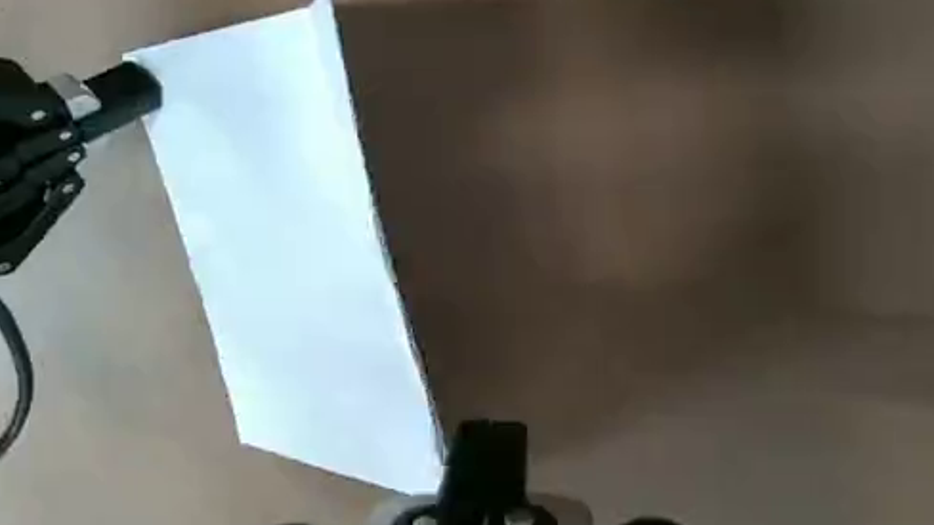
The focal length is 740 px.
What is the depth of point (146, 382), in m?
0.48
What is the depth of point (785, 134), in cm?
17.0
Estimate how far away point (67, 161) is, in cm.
30.3
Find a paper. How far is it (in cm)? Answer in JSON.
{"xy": [253, 132], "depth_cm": 29.8}
